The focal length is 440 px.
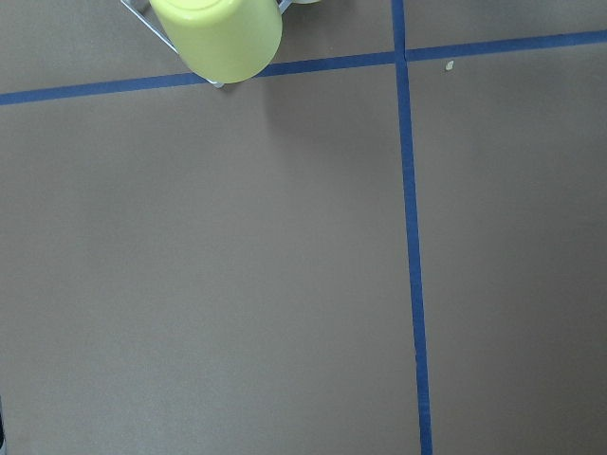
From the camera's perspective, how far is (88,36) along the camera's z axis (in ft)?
1.260

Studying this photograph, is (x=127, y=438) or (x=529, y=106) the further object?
(x=127, y=438)

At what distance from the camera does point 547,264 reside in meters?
0.371

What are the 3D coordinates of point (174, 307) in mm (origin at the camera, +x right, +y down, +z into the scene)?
(-117, 70, 396)

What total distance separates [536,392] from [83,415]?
40.7 cm

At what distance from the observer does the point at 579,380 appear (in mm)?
376

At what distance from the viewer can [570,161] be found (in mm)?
364

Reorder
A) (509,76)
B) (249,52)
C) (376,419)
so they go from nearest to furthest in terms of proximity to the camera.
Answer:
(249,52) < (509,76) < (376,419)

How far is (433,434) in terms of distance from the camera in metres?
0.388

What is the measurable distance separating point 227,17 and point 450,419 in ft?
1.181

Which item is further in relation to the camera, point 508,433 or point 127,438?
point 127,438

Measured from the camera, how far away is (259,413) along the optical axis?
397 mm

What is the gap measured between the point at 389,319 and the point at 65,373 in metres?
0.301

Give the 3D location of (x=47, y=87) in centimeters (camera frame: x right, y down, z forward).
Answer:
(-22.7, -12.7, 39.0)

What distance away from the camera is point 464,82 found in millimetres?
366

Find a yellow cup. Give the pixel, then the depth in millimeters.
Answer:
(217, 37), 252 millimeters

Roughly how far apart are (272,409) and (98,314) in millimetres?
180

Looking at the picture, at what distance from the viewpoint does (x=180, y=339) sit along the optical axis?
0.398 m
